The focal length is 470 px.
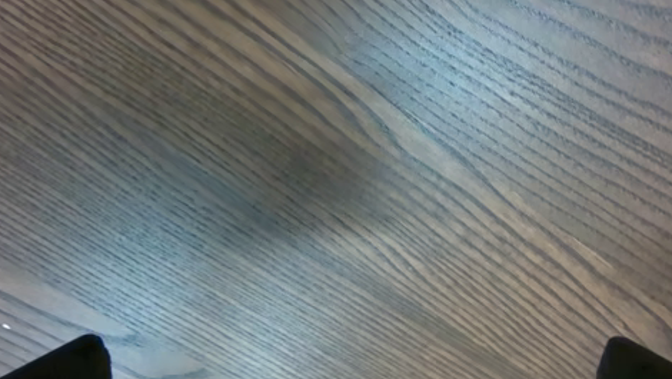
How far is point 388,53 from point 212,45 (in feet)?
0.236

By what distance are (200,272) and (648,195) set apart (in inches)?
8.58

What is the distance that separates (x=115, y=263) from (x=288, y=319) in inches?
3.37

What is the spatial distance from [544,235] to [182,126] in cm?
17.5

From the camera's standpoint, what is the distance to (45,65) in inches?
7.44

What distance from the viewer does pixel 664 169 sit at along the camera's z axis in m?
0.216

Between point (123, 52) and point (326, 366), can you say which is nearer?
point (123, 52)

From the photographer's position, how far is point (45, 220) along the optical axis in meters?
0.209

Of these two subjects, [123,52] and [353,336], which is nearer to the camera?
[123,52]

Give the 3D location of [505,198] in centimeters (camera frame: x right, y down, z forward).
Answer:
(8.0, 0.4, 21.6)

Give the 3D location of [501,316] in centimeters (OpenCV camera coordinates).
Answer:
(8.5, 6.6, 23.6)

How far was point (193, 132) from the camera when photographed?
20.0cm

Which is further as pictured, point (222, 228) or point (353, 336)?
point (353, 336)

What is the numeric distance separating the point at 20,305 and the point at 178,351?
0.076 meters

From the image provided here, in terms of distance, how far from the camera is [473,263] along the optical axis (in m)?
0.226

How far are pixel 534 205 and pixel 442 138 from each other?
57mm

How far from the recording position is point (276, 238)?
21.7cm

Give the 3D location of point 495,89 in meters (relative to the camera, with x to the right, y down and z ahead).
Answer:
(0.069, -0.043, 0.201)

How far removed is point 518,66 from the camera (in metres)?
0.198

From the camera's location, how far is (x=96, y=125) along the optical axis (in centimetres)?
19.7

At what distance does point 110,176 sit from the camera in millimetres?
204
